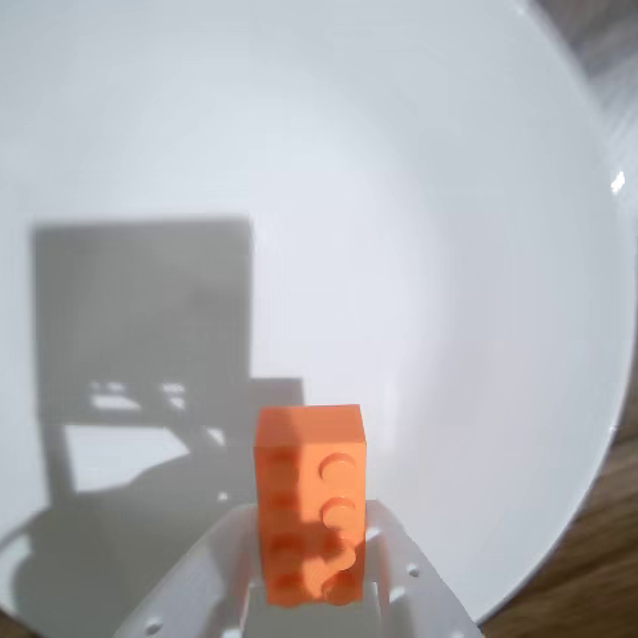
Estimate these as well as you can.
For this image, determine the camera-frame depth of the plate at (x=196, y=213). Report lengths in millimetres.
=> The plate at (x=196, y=213) sits about 140 mm away.
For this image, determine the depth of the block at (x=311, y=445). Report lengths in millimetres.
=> The block at (x=311, y=445) sits about 89 mm away.
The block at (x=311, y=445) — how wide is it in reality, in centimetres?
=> roughly 2.1 cm
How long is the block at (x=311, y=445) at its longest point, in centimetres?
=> Roughly 4.0 cm at its longest.
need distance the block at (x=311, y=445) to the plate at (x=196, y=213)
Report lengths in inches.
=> Around 3.4 in.
